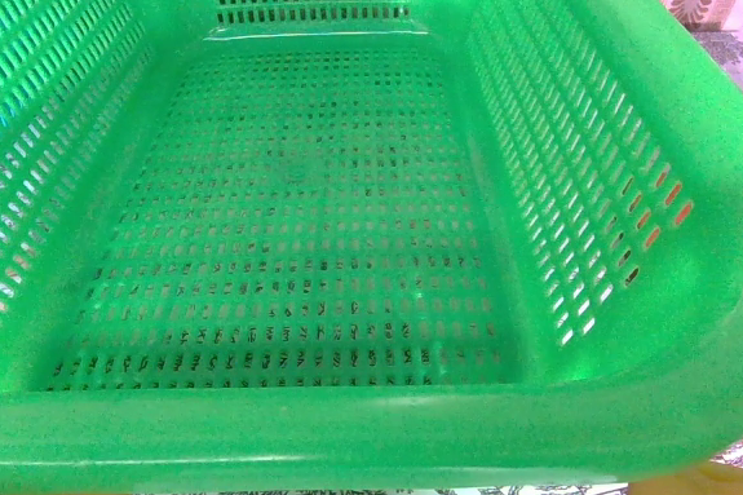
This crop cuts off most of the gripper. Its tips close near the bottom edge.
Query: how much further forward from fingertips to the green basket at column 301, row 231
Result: That'd be 15.3 centimeters.
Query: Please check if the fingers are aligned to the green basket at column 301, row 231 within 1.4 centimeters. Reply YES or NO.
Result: NO
